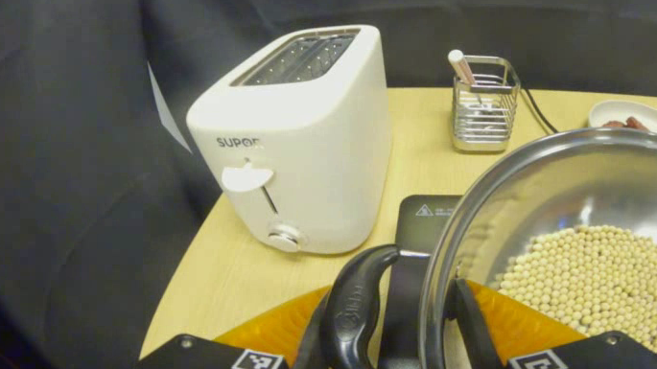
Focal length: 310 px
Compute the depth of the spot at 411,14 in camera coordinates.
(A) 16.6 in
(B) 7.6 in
(A) 16.6 in
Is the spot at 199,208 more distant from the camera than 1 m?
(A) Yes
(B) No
(B) No
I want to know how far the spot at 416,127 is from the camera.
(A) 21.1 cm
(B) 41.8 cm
(B) 41.8 cm
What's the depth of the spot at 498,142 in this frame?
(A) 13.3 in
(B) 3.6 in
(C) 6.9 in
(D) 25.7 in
(A) 13.3 in
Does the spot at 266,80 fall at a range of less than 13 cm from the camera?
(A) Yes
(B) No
(B) No
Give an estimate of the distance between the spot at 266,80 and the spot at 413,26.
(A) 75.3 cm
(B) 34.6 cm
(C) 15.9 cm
(B) 34.6 cm
